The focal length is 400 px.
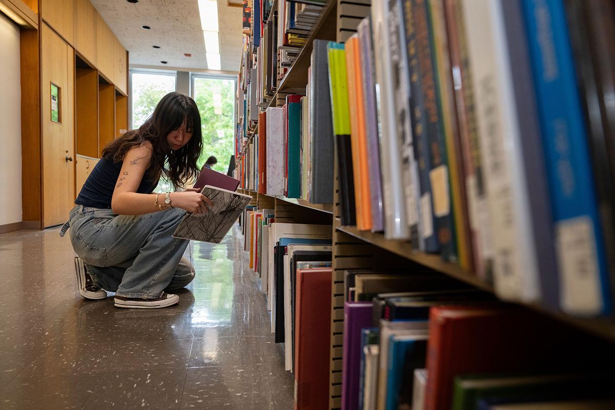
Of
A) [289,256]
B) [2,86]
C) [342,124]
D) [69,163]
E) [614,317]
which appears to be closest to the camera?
[614,317]

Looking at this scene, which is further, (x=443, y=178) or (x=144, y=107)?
(x=144, y=107)

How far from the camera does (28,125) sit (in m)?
4.58

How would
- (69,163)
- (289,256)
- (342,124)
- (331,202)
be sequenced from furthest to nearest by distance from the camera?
(69,163), (289,256), (331,202), (342,124)

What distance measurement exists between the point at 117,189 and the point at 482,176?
5.02ft

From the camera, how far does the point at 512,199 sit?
260 millimetres

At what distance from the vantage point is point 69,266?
8.15 ft

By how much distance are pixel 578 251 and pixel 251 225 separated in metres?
2.11

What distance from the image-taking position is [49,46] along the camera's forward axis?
4.85 meters

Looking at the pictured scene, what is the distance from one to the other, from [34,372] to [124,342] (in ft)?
0.87

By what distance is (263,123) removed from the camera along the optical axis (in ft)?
5.08

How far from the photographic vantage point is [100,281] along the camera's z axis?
182cm

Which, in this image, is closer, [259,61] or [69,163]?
[259,61]

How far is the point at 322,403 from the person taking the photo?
0.81m

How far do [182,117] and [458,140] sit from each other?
146 cm

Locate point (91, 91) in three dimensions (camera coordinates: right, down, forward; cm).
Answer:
(-354, -186, 664)

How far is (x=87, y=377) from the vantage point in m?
1.04

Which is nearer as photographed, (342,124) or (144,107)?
(342,124)

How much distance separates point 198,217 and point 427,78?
1.31 m

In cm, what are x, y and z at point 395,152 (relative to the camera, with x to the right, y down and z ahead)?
(10, -6, 46)

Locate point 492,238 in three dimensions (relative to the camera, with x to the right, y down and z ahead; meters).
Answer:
(0.13, 0.02, 0.28)

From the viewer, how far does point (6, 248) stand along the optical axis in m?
3.11

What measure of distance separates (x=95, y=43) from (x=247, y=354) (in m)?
6.82
